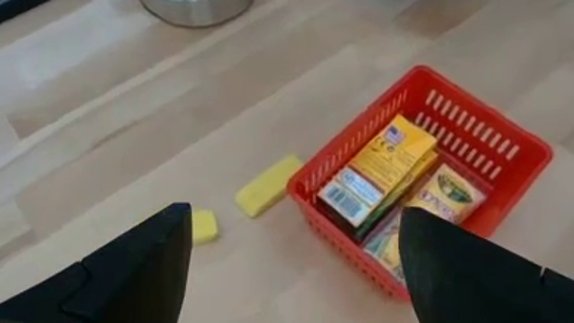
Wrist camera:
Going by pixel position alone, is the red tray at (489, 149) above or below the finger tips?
In the photo, the red tray at (489, 149) is above the finger tips.
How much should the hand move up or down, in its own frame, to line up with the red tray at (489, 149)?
The gripper's vertical error to the red tray at (489, 149), expressed in its own frame, is 7.2 centimeters down.
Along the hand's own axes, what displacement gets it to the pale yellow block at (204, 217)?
The hand-frame displacement from the fingertips to the pale yellow block at (204, 217) is 4.4 centimeters to the left, 11.9 centimeters down and 21.9 centimeters forward.
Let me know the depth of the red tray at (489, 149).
It's roughly 35.9 centimeters from the lens.
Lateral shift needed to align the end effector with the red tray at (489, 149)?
It comes to 17.0 centimeters to the right.
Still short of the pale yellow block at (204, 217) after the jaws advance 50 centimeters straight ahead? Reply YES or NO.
NO
